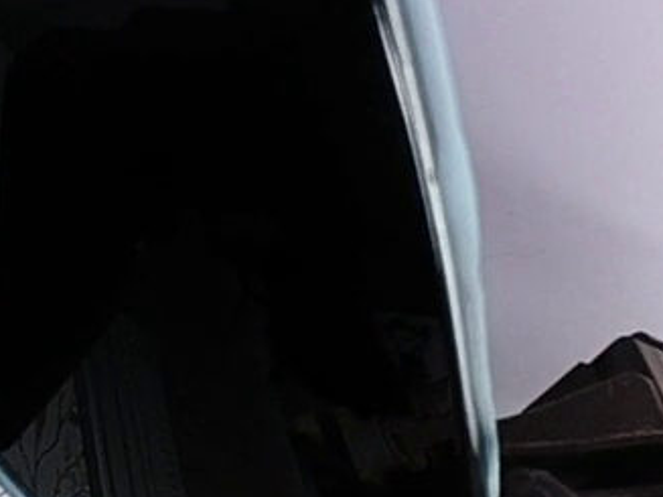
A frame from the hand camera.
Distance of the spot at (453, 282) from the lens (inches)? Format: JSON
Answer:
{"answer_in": 2.8}
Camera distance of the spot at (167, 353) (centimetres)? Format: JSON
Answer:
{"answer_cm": 7.9}
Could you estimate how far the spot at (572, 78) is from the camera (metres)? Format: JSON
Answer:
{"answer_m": 0.613}
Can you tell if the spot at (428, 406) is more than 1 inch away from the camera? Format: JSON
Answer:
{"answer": true}
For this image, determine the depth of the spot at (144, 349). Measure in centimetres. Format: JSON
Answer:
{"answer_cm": 7.8}
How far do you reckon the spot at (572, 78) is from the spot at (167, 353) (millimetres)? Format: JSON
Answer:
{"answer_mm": 613}
